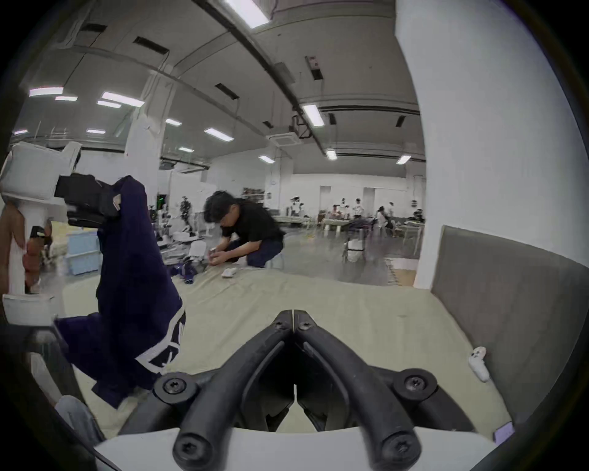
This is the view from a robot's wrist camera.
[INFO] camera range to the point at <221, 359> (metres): 0.38
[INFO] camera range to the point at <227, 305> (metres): 0.66
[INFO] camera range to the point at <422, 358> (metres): 0.34
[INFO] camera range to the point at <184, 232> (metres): 3.69
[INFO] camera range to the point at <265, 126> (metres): 7.53
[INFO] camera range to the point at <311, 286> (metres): 0.91
